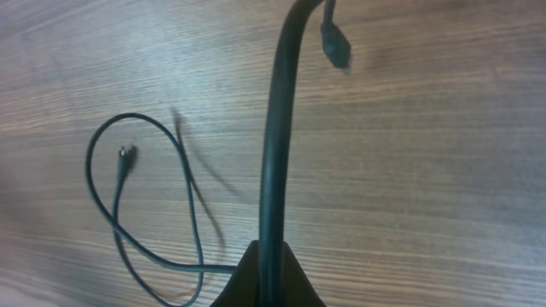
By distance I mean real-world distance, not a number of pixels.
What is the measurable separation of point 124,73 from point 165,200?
4.94 inches

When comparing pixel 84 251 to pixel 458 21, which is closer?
pixel 458 21

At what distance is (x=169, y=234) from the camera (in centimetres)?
28.3

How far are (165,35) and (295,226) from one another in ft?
0.633

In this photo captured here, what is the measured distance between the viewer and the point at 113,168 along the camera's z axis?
11.23 inches

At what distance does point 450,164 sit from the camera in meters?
0.185

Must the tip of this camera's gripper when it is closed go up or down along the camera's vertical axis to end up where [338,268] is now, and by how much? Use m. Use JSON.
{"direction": "down", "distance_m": 0.062}

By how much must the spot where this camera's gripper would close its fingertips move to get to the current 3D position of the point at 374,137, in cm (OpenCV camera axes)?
(7.4, -4.6, 10.2)

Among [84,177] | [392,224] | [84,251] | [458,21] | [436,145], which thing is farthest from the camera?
[84,251]

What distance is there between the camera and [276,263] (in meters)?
0.065

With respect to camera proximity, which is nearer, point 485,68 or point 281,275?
point 281,275

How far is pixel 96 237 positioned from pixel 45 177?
0.309 feet

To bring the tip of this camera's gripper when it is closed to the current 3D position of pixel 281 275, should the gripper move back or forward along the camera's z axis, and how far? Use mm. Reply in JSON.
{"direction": "back", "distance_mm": 29}

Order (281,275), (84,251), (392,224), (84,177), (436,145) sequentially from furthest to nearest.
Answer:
(84,251) → (84,177) → (392,224) → (436,145) → (281,275)

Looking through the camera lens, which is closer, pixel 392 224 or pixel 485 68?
pixel 485 68

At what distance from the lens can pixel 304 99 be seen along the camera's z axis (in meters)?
0.205

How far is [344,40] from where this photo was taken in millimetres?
187

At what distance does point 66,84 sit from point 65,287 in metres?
0.279

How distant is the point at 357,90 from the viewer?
0.192 metres

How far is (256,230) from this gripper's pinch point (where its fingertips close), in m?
0.163

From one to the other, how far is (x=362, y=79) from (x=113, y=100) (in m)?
0.226

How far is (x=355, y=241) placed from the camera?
0.220m

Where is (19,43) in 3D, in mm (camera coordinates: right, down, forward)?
(-260, -113, 285)

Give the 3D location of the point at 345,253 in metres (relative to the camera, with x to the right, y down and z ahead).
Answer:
(0.062, 0.083, 0.226)

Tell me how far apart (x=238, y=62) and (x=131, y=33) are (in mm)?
104

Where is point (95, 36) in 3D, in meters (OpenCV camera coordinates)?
(-0.160, -0.107, 0.251)

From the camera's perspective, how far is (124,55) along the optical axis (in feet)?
0.809
